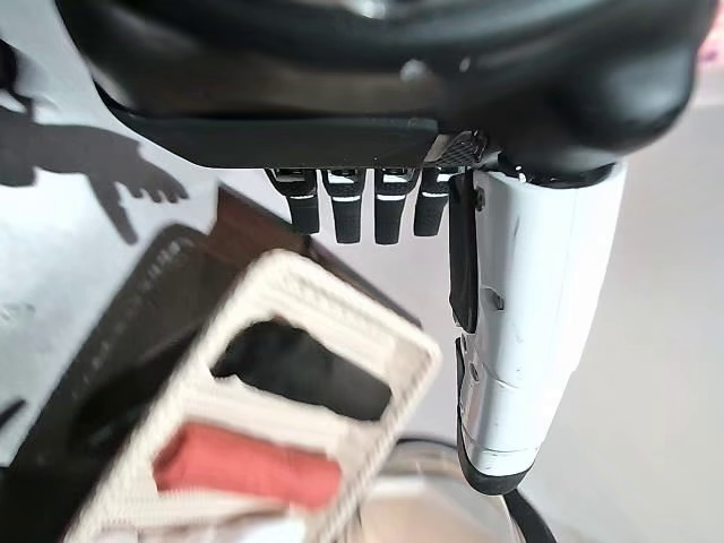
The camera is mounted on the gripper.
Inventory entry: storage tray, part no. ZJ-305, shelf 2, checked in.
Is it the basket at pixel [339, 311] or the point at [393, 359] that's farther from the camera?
the point at [393, 359]
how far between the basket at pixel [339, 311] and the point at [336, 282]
6.4 centimetres
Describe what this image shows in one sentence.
A black and white robot hand hovers above a pale tray holding rolled black and red cloth items, with a dark brown box beside it and a hand-shaped shadow on the left.
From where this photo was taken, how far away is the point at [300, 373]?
31.4 centimetres
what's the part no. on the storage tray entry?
The storage tray's part number is ZJ-305.
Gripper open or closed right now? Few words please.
Open, nothing held
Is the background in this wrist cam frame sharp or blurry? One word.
Blurry
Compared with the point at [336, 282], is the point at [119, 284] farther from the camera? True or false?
true
